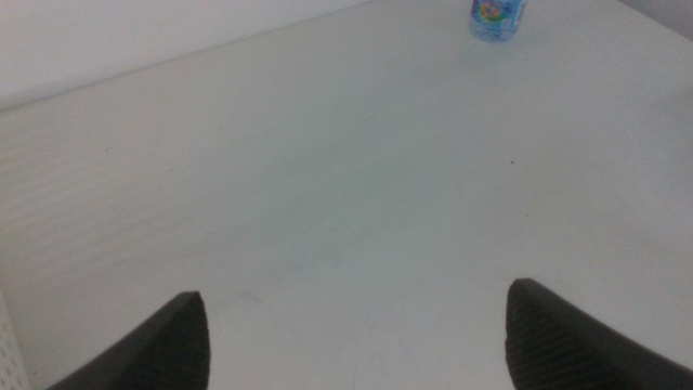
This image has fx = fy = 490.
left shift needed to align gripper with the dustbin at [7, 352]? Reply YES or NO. YES
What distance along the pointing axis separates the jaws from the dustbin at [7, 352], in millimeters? 198 millimeters
